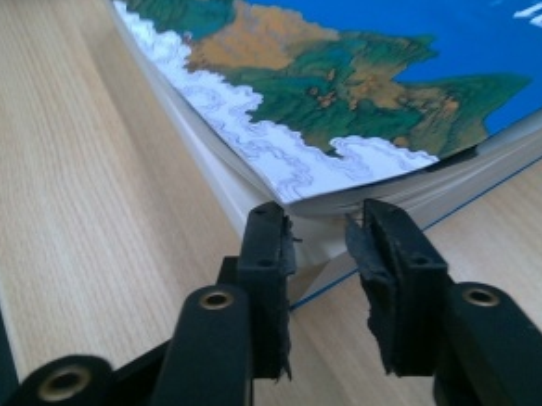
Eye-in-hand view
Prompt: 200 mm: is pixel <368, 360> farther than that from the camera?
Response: No

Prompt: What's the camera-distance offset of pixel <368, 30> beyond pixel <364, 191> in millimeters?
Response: It's 61 mm deeper.

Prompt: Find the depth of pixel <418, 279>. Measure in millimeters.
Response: I'd say 70 mm.

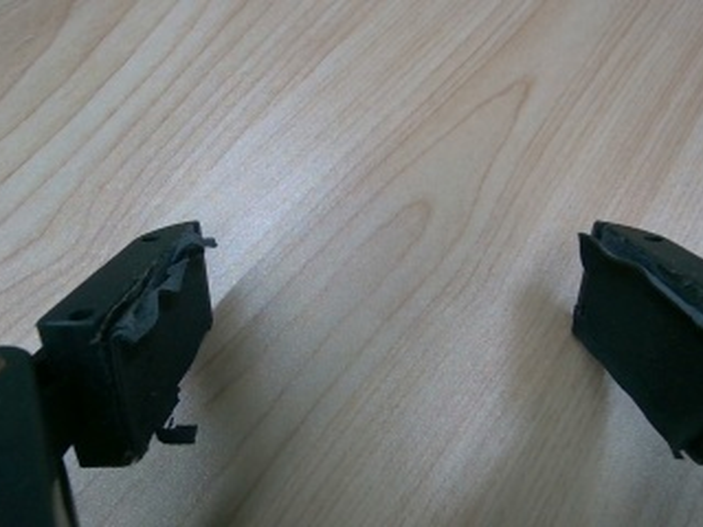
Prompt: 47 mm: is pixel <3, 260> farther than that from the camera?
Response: Yes

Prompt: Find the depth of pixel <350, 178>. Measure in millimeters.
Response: I'd say 115 mm.

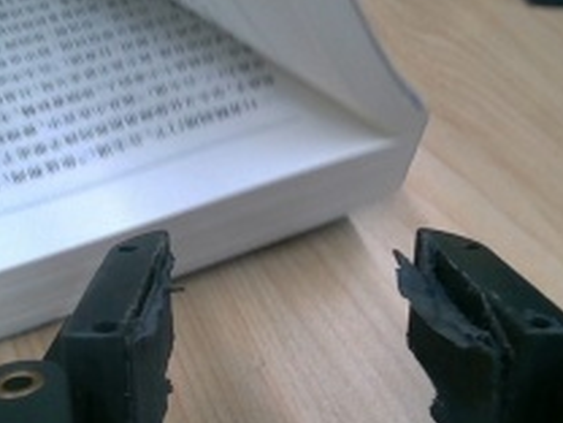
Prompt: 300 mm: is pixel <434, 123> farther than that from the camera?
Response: No

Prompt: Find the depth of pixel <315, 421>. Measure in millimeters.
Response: I'd say 133 mm.

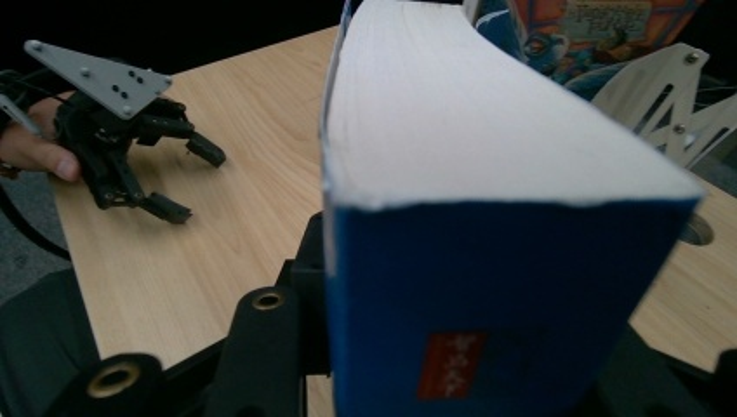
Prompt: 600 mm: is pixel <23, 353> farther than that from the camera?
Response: No

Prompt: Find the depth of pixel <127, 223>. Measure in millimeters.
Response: I'd say 362 mm.

